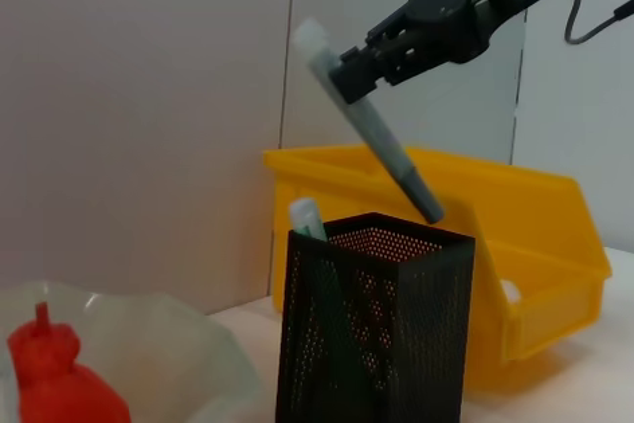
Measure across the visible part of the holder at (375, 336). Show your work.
True size: about 9.7 cm
Edge pixels: (282, 314), (467, 327)
Apparent size = sqrt((467 - 282)^2 + (327 - 314)^2) = 185 px
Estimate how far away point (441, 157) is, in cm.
65.9
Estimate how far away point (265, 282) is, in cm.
63.8
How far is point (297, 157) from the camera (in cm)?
60.4
